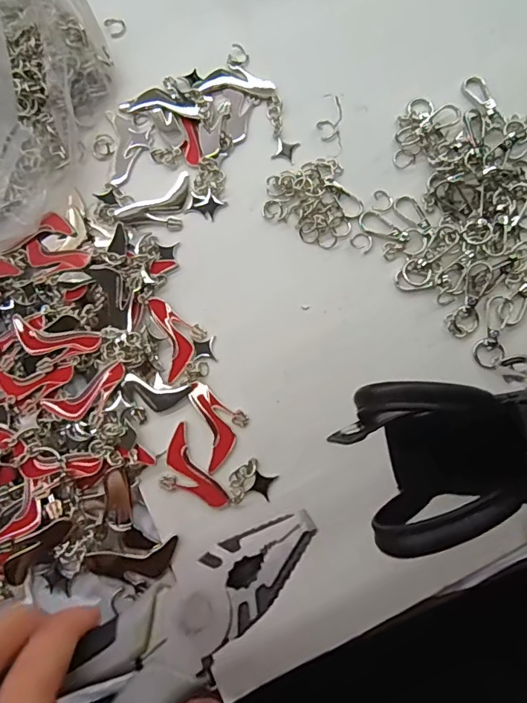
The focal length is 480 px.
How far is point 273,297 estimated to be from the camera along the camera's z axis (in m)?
0.272

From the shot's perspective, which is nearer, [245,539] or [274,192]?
[245,539]

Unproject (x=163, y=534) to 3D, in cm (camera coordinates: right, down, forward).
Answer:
(-5.1, 9.2, 26.7)

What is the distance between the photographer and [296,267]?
0.272m

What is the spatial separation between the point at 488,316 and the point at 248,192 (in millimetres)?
152

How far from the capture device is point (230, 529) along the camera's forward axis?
10.42 inches

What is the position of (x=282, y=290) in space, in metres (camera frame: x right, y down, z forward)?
(0.011, -0.035, 0.272)

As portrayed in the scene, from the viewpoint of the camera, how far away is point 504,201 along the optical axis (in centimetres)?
25.9

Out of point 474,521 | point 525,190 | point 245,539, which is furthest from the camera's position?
point 525,190

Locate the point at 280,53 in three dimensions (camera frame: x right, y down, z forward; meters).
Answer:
(0.011, -0.188, 0.281)

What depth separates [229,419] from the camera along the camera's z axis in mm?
267

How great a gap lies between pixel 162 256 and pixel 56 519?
14.7 cm

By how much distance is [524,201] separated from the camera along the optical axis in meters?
0.262

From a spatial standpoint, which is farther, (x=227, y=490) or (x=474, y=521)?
(x=227, y=490)

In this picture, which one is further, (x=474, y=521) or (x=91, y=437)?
(x=91, y=437)

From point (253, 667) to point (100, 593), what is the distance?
0.084 meters

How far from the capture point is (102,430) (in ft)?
0.868

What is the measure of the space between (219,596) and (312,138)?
0.236 metres

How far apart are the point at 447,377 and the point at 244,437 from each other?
115mm

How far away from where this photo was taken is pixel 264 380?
269 millimetres

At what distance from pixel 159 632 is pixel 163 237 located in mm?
186

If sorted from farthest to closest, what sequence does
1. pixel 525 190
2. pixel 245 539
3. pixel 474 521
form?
pixel 525 190, pixel 245 539, pixel 474 521

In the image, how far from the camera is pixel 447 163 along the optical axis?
0.263m
